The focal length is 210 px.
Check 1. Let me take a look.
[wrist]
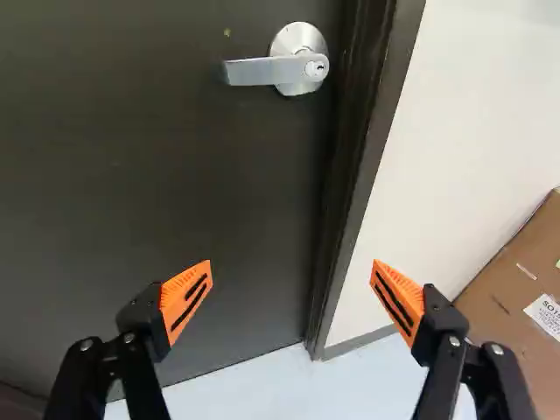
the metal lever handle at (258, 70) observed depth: 230 millimetres.
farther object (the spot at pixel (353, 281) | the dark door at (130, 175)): The spot at pixel (353, 281).
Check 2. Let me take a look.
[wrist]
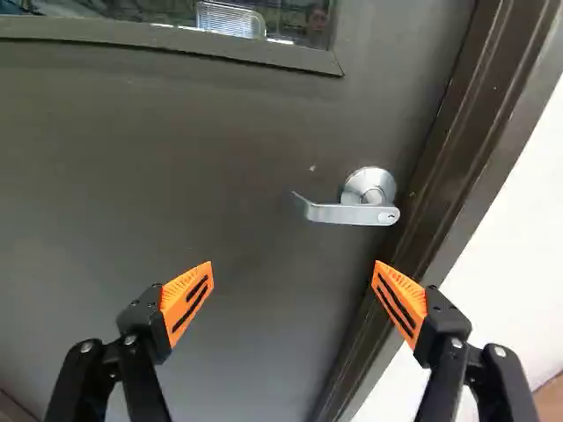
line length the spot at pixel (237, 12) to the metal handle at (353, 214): 251 millimetres.
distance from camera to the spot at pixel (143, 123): 253 millimetres.
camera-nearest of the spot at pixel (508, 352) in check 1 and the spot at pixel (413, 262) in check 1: The spot at pixel (508, 352) in check 1.
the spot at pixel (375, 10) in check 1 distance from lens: 228 millimetres.
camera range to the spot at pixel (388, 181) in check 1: 409 millimetres.
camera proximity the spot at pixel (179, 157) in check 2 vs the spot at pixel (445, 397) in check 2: The spot at pixel (445, 397) in check 2.
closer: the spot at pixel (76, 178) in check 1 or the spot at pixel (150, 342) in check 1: The spot at pixel (150, 342) in check 1.
